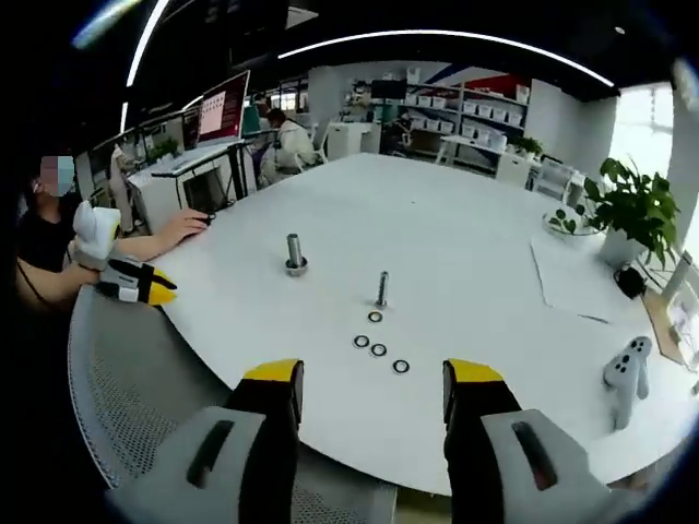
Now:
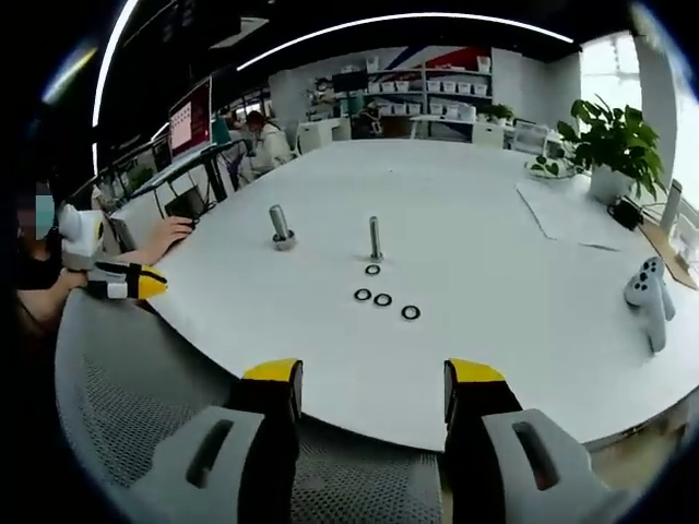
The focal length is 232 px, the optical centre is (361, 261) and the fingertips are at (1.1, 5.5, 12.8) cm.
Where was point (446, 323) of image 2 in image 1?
[431, 381]
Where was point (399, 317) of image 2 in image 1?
[391, 369]
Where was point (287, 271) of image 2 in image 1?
[295, 301]
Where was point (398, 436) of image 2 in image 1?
[371, 468]
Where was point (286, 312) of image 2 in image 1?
[289, 344]
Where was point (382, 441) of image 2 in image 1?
[358, 471]
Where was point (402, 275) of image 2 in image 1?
[401, 325]
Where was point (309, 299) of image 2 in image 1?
[312, 336]
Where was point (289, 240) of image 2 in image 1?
[301, 268]
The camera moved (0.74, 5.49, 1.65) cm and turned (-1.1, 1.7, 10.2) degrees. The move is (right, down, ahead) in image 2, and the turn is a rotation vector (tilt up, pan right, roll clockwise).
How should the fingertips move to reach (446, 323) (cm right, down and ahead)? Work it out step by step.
Same point in image 1: (431, 381)
Lens distortion: too large to triangulate
Estimated depth ≈ 21.5 cm
Right of the camera ≈ 8.4 cm
Down from the camera ≈ 6.3 cm
Offset = (right, down, depth) - fingertips = (8.4, 6.3, 21.5) - (1.1, 5.5, 12.8) = (7.3, 0.8, 8.7) cm
Between the fingers? no
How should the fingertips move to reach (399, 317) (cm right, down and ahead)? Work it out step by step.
Same point in image 1: (391, 369)
Lens distortion: too large to triangulate
Estimated depth ≈ 22.9 cm
Right of the camera ≈ 3.9 cm
Down from the camera ≈ 5.7 cm
Offset = (right, down, depth) - fingertips = (3.9, 5.7, 22.9) - (1.1, 5.5, 12.8) = (2.8, 0.2, 10.1) cm
Between the fingers? no
